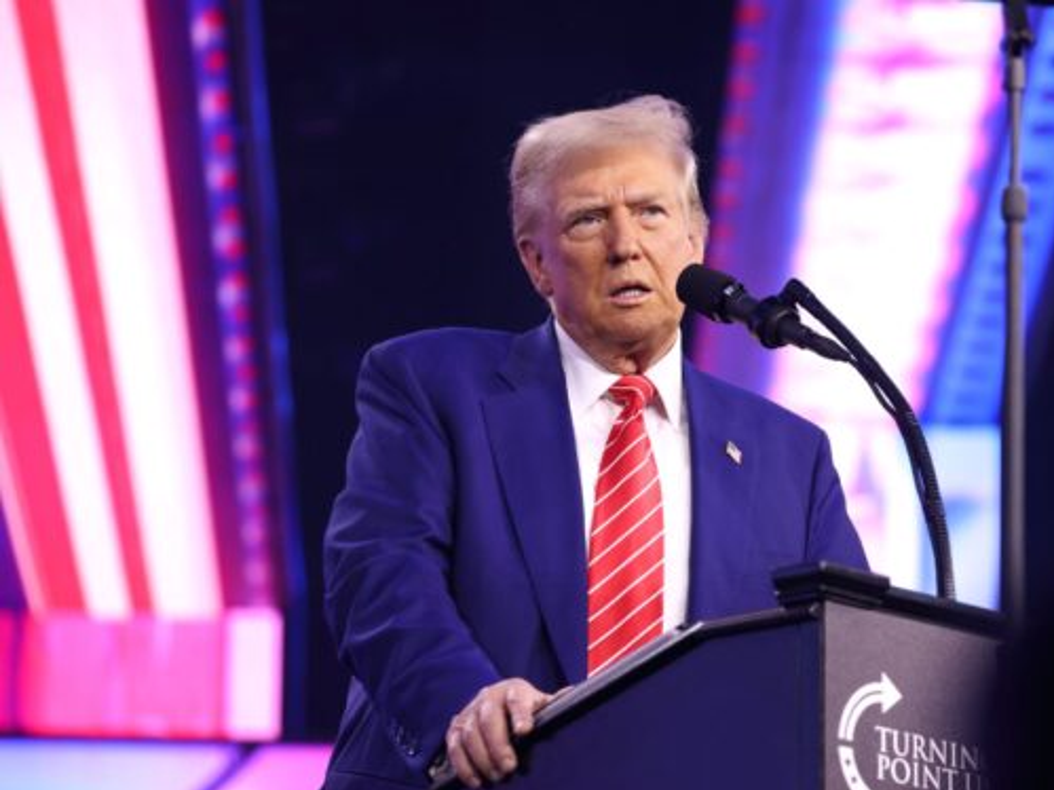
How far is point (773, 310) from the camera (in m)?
8.609
